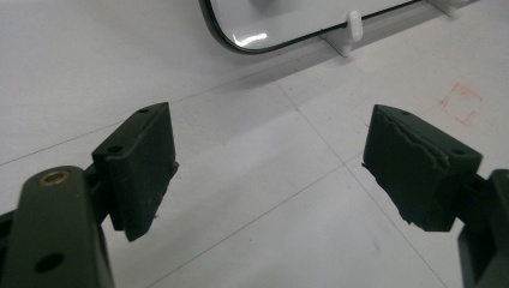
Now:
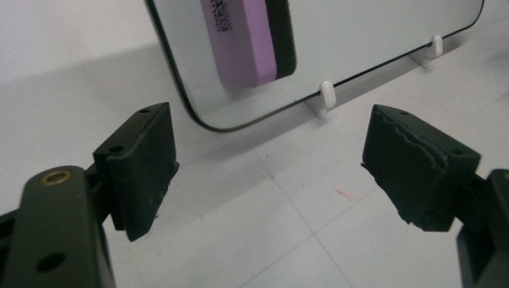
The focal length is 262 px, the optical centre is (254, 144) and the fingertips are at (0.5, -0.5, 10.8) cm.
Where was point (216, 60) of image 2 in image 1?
out of view
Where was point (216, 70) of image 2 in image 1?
out of view
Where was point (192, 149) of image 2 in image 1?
[210, 77]
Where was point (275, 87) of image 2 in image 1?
[302, 9]
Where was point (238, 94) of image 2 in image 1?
[265, 10]
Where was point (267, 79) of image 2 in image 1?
out of view
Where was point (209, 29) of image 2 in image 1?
out of view
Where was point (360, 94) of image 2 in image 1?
[384, 36]
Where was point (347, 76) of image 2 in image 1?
[375, 9]
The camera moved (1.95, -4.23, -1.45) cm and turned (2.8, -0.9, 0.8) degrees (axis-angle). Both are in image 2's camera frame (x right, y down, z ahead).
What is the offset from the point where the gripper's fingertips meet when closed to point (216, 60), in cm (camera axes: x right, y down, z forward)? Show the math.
Match in image 1: out of view, so can't triangulate
Depth by eye ≈ 16.9 cm
Right of the camera = (x - centre x) * depth / focal length = (216 - 254) * 16.9 / 262 = -2.5 cm
Down from the camera = (y - centre y) * depth / focal length = (60 - 144) * 16.9 / 262 = -5.4 cm
Offset = (right, down, depth) - fingertips = (-2.5, -5.4, 16.9) - (0.5, -0.5, 10.8) = (-3.0, -4.9, 6.1) cm
Would closing now pinch that exact spot? no
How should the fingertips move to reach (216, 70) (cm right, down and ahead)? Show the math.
Match in image 1: out of view, so can't triangulate
Depth by eye ≈ 17.3 cm
Right of the camera = (x - centre x) * depth / focal length = (216 - 254) * 17.3 / 262 = -2.5 cm
Down from the camera = (y - centre y) * depth / focal length = (70 - 144) * 17.3 / 262 = -4.9 cm
Offset = (right, down, depth) - fingertips = (-2.5, -4.9, 17.3) - (0.5, -0.5, 10.8) = (-3.0, -4.4, 6.5) cm
Would closing now pinch that exact spot? no
